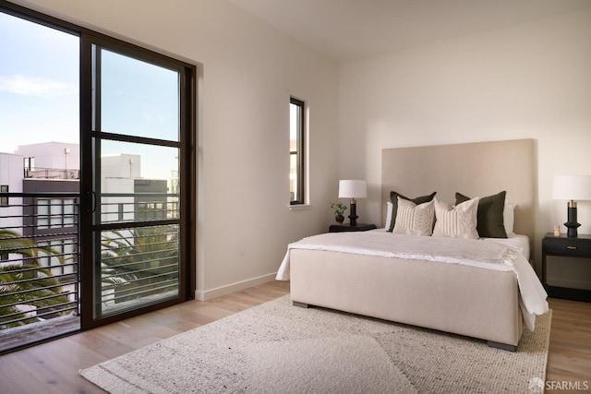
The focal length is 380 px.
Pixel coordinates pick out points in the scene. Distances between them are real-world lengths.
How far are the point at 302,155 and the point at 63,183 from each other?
281 cm

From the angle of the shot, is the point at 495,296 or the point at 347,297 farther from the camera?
the point at 347,297

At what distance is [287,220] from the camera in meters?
4.56

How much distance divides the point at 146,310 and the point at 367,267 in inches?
72.7

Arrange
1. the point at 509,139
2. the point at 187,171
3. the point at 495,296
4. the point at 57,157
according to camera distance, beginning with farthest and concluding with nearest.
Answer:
the point at 509,139, the point at 187,171, the point at 57,157, the point at 495,296

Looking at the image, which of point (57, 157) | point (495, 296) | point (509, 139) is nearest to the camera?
point (495, 296)

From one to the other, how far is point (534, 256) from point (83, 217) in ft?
14.2

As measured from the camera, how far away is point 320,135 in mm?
5156

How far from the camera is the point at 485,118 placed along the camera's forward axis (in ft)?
14.4

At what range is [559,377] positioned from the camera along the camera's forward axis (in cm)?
206

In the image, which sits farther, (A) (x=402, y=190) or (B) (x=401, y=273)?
(A) (x=402, y=190)

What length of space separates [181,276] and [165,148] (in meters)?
1.17

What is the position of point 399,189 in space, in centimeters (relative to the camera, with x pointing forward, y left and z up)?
(488, -133, 9)

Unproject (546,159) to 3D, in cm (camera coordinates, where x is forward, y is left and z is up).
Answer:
(404, -266, 40)

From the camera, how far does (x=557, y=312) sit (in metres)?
3.24

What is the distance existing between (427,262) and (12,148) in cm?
293

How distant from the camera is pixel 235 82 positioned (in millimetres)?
3824

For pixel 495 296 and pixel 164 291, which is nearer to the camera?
pixel 495 296

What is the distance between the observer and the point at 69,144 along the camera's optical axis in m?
2.93

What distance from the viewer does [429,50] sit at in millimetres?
4754

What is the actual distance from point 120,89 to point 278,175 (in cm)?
192

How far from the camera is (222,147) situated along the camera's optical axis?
12.0 feet

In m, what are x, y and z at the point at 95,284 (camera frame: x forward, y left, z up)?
(2.82, 1.48, -0.65)
